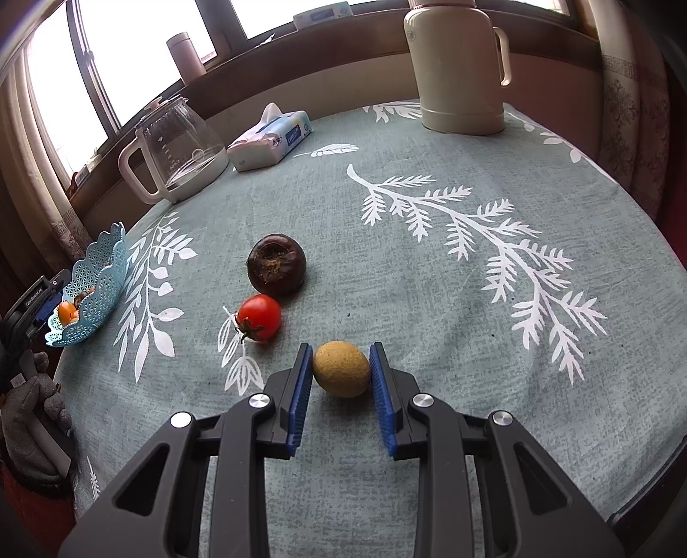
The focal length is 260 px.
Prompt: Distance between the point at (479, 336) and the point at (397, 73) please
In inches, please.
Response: I get 22.7 inches.

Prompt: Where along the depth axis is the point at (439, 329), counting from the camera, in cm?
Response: About 12.7 centimetres from the camera.

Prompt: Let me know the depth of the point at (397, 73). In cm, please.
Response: The camera is 43.0 centimetres from the point at (397, 73).

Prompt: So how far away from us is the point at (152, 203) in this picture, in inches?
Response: Roughly 15.3 inches.

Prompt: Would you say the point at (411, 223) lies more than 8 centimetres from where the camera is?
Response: yes

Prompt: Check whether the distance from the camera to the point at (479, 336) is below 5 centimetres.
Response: no

